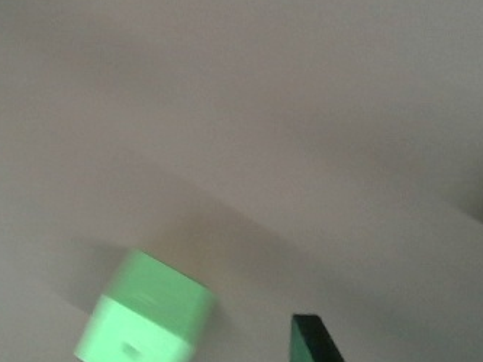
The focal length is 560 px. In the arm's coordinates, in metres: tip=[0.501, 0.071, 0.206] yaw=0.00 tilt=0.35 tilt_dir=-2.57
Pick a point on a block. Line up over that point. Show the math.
Block: pixel (141, 336)
Going straight down, the gripper lands at: (246, 120)
Offset right in the image ≈ -0.054 m
Offset up in the image ≈ -0.132 m
Image right, in the arm's axes = (cos(yaw), sin(yaw)) = (cos(0.00), sin(0.00)) = (1.000, 0.000)
Image up, in the arm's axes = (-sin(yaw), cos(yaw)) = (0.000, 1.000)
Move = offset right × image right + offset up × image up = -0.054 × (1.000, 0.000) + (-0.132) × (0.000, 1.000) = (-0.054, -0.132) m
Target = tip + move = (0.501, 0.071) + (-0.054, -0.132) = (0.447, -0.061) m
Distance to move = √((-0.054)² + (-0.132)²) = 0.143 m
Lined up to begin with (within 0.02 m)? 0.143 ≥ 0.02, so no
